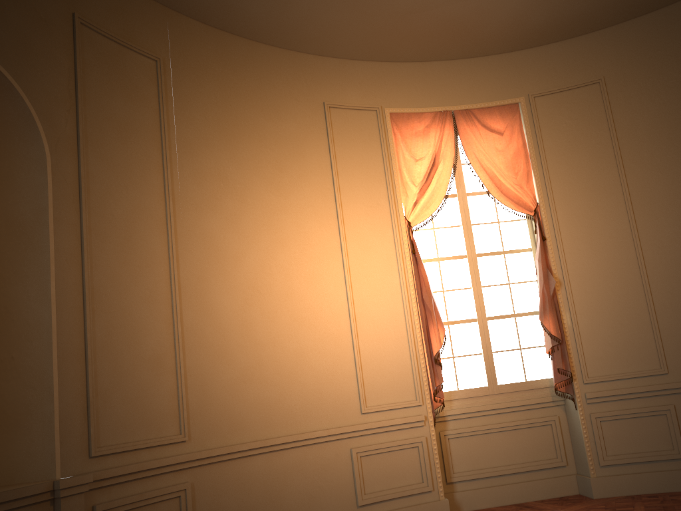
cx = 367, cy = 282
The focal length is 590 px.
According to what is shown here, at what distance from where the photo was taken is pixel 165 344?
396cm

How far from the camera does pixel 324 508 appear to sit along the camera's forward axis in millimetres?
4561

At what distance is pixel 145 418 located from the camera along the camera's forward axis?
12.2 ft

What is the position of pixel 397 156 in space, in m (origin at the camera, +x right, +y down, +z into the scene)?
(0.28, -1.20, 5.58)

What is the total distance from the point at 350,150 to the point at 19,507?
3.77 meters

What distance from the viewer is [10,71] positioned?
3317 mm

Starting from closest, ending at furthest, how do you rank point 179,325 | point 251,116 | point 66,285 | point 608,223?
1. point 66,285
2. point 179,325
3. point 251,116
4. point 608,223

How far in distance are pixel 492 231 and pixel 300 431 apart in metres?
2.69

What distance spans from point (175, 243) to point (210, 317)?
584 millimetres

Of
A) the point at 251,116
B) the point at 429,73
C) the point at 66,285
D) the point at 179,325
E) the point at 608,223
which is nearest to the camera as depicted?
the point at 66,285

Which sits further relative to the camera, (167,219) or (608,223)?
(608,223)

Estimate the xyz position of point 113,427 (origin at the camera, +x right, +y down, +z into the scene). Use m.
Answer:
(-1.51, 0.86, 3.51)

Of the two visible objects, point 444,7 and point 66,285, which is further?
point 444,7

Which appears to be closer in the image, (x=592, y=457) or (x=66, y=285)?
(x=66, y=285)

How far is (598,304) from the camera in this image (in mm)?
5339

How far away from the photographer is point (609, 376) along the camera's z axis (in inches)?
205

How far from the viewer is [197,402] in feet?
13.3

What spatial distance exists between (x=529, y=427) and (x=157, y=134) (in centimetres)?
403

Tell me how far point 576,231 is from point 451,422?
2112 millimetres

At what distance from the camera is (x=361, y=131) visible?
18.1 ft

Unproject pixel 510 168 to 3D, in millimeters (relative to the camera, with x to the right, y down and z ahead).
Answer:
(1378, -1102, 5698)

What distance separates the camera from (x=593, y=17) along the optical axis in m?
5.47

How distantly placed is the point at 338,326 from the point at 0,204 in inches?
102
